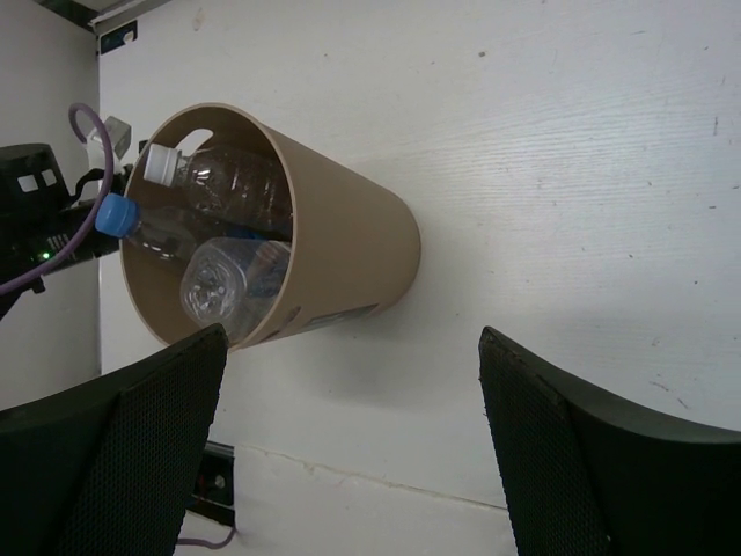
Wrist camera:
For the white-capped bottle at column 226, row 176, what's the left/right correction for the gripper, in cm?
11.5 left
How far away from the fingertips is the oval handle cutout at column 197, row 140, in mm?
317
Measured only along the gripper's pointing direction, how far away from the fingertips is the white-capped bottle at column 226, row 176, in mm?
223
